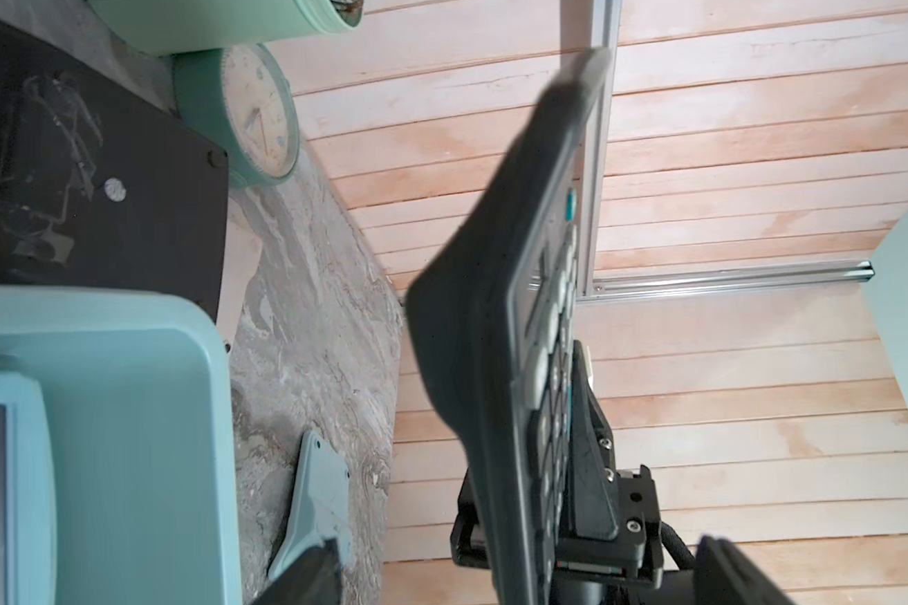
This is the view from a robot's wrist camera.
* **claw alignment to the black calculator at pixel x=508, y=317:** left 0.2 cm, up 5.1 cm
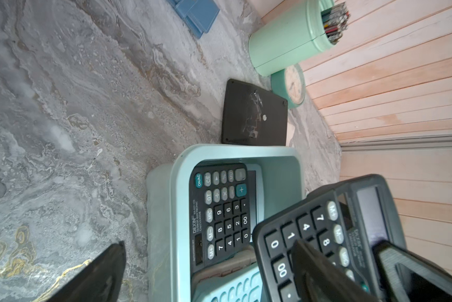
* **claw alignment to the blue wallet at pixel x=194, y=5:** left 2.4 cm, up 15.7 cm
